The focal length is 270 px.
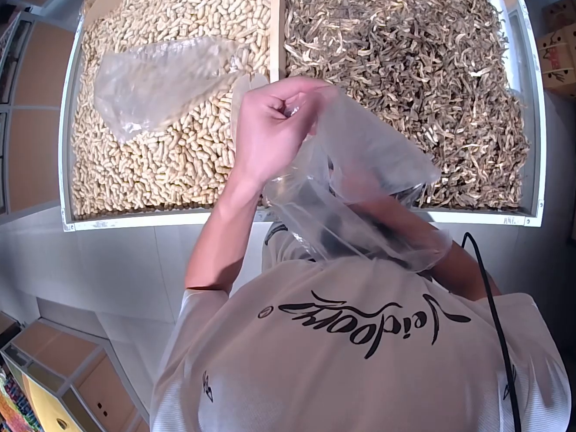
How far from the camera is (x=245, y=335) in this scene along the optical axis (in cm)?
23.9

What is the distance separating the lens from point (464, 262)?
0.38 meters

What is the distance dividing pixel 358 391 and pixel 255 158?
21.0cm

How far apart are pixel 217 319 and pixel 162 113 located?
0.47 metres

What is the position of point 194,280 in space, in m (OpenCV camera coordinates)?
(-0.136, 0.088, 0.358)

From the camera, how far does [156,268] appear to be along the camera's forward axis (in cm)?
180.7

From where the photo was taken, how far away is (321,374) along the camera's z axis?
17.8 cm

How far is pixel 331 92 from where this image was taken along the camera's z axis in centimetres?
21.7

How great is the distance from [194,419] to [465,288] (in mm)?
434

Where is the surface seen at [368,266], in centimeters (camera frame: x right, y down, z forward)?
(11.0, 6.8, 34.8)

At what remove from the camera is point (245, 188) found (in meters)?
0.26

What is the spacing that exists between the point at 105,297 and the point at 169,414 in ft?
8.32

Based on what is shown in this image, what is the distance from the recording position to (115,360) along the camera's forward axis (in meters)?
2.29

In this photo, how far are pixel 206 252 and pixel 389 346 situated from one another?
244 millimetres

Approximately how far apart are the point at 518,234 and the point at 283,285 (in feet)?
7.37

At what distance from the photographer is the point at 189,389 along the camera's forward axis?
192 mm

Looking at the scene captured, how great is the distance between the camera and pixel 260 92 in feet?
0.69

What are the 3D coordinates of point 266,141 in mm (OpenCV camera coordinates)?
(-20, -65, 224)
